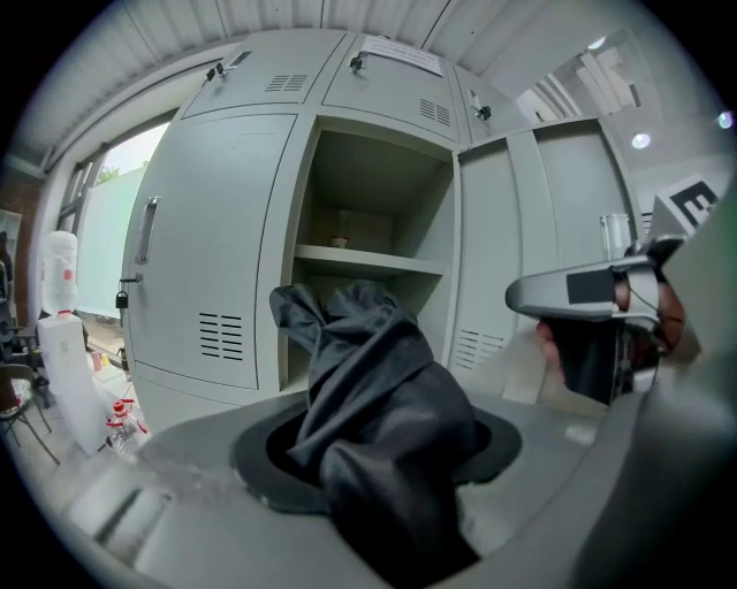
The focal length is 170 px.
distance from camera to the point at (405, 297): 463 mm
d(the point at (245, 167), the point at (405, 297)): 432 mm
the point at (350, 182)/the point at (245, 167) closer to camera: the point at (245, 167)
